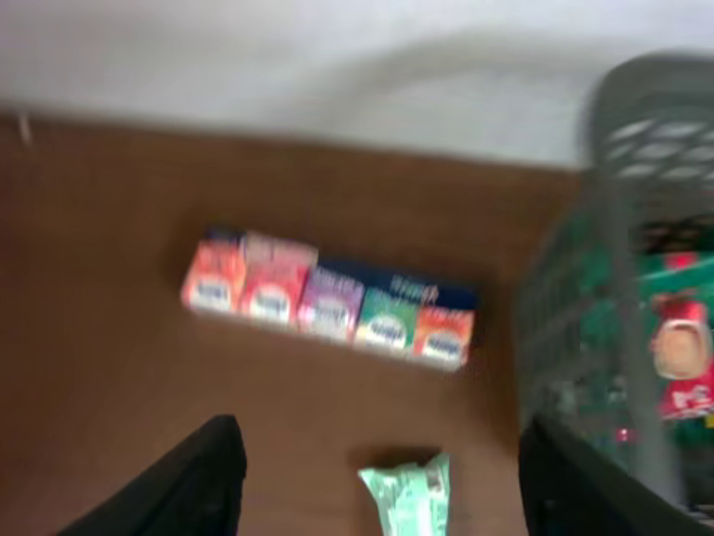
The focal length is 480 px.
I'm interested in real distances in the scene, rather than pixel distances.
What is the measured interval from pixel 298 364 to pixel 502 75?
336 mm

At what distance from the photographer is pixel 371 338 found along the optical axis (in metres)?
0.436

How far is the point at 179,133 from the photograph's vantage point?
1.844 ft

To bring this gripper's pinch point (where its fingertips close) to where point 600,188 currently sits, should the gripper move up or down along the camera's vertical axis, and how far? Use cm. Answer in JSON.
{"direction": "up", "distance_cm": 7.6}

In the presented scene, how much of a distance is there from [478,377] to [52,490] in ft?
1.297

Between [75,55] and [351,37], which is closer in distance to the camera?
[351,37]

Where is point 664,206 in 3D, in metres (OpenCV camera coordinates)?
(0.259, -0.052, 0.388)

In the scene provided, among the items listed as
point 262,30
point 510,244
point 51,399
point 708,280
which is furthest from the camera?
point 510,244

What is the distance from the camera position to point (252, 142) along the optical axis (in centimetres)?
56.1

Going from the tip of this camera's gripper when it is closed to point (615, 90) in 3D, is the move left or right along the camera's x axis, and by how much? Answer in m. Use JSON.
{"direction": "right", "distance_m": 0.141}

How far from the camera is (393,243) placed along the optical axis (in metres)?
0.524

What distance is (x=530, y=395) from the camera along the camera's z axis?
39.8cm

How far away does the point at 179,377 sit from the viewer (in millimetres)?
469

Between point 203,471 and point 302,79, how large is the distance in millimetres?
459

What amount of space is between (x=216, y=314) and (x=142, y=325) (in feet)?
0.232

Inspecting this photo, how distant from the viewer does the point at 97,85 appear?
0.526m

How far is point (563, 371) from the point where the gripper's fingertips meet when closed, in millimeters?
268

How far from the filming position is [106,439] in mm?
448

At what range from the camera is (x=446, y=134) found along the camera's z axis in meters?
0.533

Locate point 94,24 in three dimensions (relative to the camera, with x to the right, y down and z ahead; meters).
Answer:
(-0.234, -0.218, 0.447)

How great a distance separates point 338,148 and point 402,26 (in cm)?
18.2

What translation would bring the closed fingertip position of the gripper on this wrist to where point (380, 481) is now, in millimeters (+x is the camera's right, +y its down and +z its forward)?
(14, 150, 320)

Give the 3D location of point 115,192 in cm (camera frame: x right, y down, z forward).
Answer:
(-25.7, -8.0, 53.3)

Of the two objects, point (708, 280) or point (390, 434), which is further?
point (390, 434)

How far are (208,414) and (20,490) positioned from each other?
6.44 inches

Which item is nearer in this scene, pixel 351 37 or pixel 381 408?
pixel 351 37

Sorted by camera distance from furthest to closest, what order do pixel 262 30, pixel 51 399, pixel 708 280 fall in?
1. pixel 51 399
2. pixel 262 30
3. pixel 708 280
